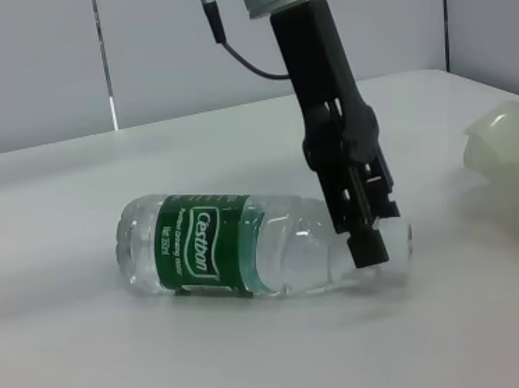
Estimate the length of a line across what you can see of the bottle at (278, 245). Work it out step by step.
Actual span ≈ 17.9 cm
Edge pixels: (117, 242), (410, 248)
Apparent span = √((410 − 117)² + (248 − 242)²) = 293 px
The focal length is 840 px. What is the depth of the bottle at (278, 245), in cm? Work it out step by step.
Depth = focal length × actual span ÷ apparent span = 840 × 17.9 ÷ 293 = 51.3 cm
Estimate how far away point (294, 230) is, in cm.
49.6
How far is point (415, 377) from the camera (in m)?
0.42
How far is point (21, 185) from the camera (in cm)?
77.3
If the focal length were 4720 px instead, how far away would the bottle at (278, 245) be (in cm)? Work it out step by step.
Depth = focal length × actual span ÷ apparent span = 4720 × 17.9 ÷ 293 = 288.4 cm
